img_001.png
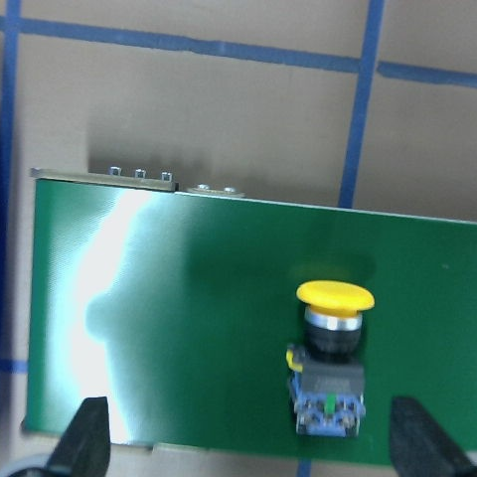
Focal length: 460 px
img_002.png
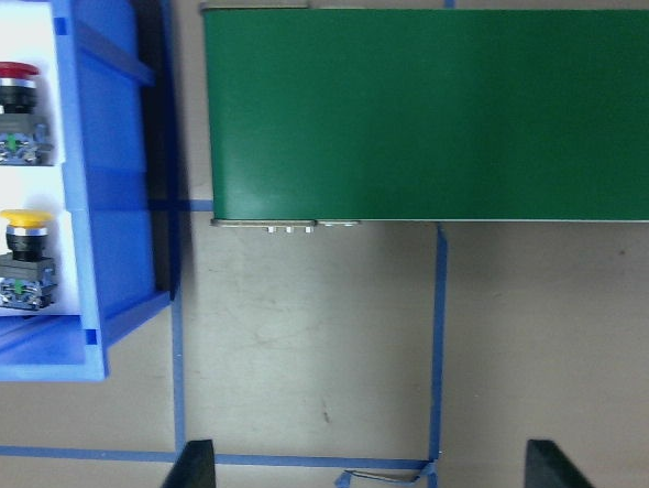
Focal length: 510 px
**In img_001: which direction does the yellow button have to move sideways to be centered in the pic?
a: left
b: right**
a

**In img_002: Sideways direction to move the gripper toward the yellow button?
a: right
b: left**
b

